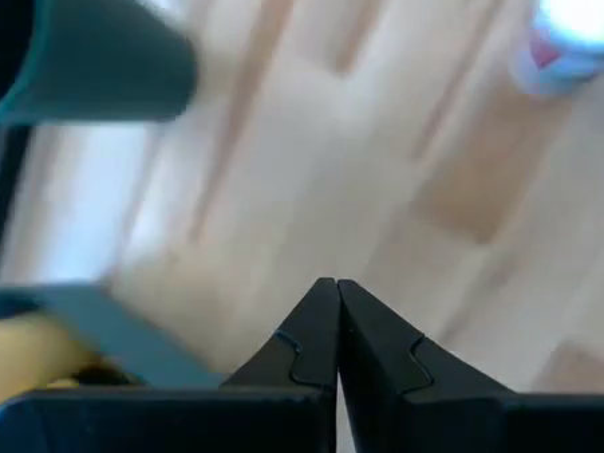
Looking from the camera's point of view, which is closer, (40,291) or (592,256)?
(592,256)

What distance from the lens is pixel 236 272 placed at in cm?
23.8

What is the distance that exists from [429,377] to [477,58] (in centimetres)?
16.8

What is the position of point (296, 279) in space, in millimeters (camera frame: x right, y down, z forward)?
(-3, 27, 226)

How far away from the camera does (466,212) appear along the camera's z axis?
0.639 ft

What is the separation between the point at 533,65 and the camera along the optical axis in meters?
0.180

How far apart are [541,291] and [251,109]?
162mm

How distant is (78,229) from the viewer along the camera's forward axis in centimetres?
27.4

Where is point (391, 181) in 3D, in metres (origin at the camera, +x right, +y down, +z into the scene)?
(0.042, -0.021, 0.205)

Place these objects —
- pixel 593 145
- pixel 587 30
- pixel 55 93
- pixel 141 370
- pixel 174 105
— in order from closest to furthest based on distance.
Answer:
pixel 587 30 → pixel 55 93 → pixel 593 145 → pixel 141 370 → pixel 174 105

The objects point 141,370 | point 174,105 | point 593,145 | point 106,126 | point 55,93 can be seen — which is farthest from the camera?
point 106,126

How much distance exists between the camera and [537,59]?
0.164 m

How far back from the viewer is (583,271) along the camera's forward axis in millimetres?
181

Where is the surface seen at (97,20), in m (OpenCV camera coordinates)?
(-0.074, -0.074, 0.155)

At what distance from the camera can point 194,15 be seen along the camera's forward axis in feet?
0.761

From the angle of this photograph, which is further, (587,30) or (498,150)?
(498,150)

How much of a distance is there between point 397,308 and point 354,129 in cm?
8.9

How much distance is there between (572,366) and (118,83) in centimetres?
22.6

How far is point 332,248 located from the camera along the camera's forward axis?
218 millimetres

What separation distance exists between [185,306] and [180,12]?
0.536ft

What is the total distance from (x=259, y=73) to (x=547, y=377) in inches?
7.75

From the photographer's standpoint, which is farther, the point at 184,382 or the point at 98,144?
the point at 98,144

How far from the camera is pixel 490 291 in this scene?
19.4 centimetres
